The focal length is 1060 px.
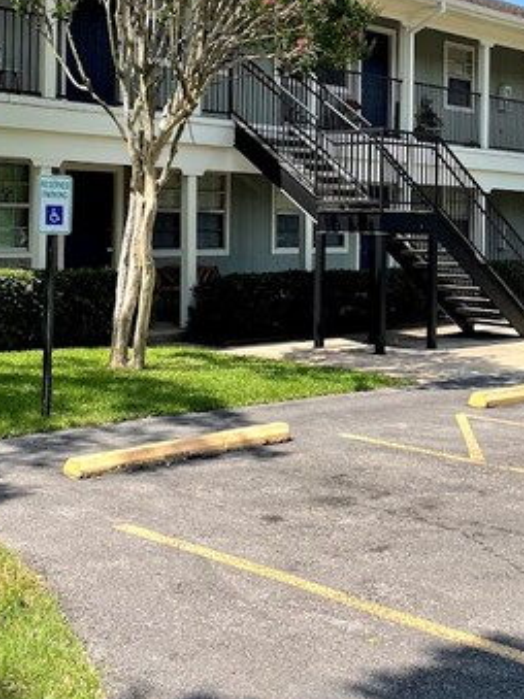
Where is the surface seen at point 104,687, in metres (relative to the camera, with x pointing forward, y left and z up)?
(4.30, 0.59, -1.28)

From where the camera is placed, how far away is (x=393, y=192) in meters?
16.0

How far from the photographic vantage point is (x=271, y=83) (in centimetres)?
1729

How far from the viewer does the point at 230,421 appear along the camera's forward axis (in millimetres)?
9790

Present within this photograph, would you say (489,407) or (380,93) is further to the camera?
(380,93)

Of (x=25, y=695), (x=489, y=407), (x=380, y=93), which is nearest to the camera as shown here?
(x=25, y=695)

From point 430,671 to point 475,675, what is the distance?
185mm

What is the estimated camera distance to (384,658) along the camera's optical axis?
15.0 ft

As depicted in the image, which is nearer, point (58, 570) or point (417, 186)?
point (58, 570)

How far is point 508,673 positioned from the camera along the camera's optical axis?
4.44 meters

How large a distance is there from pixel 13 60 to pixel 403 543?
11.5 metres

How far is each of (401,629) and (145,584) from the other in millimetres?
1360

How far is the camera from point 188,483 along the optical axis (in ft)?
24.9

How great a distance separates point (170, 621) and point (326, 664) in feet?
2.78

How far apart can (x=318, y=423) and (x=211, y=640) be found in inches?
204

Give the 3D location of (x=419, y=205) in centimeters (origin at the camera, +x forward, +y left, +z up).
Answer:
(1606, -244, 223)

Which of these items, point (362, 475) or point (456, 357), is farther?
point (456, 357)

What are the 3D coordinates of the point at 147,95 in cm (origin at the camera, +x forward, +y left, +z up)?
(1204, 132, 291)

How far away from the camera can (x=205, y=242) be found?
18955 millimetres

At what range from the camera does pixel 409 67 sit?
789 inches

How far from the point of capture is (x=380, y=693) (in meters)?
4.26

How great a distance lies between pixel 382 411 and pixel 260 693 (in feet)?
21.4

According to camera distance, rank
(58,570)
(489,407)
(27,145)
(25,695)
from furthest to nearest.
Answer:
(27,145), (489,407), (58,570), (25,695)
